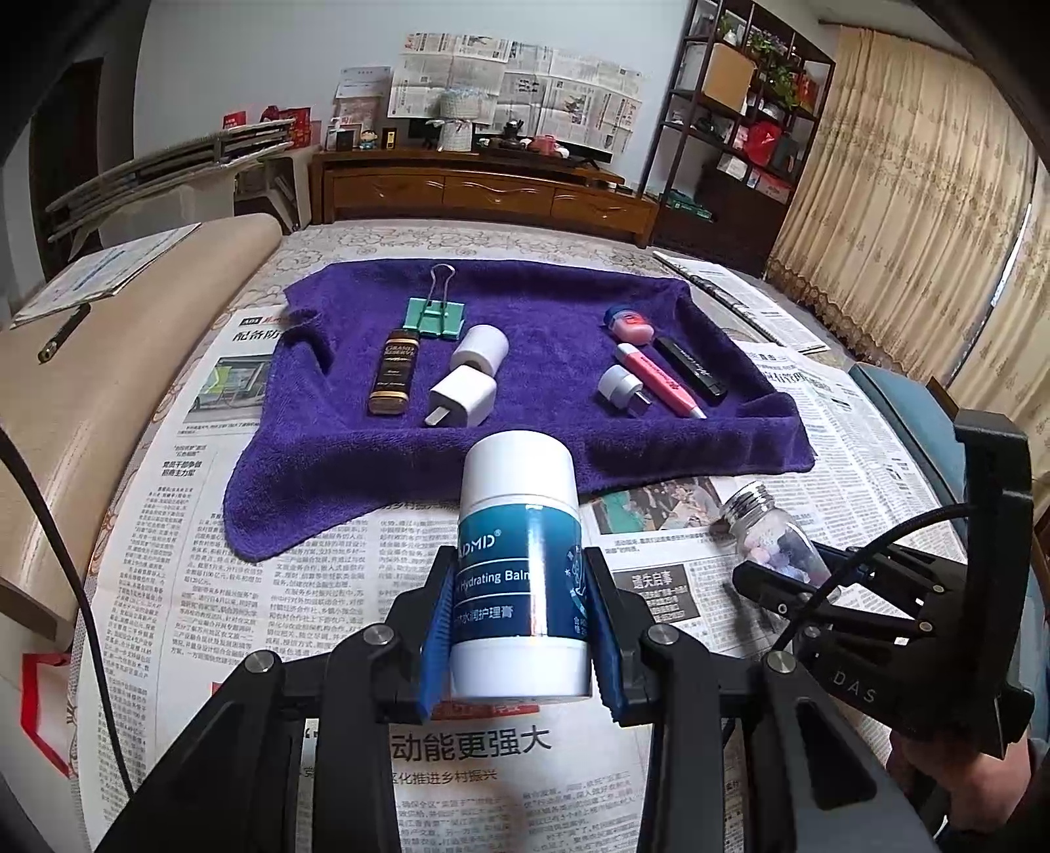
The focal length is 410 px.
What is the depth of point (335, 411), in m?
0.207
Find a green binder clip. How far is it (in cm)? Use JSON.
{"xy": [432, 318], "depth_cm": 27.8}
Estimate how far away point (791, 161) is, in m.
1.622
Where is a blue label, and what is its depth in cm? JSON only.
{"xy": [519, 579], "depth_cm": 8.9}
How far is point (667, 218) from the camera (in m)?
1.971
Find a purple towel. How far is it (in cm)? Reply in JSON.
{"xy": [322, 463], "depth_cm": 16.2}
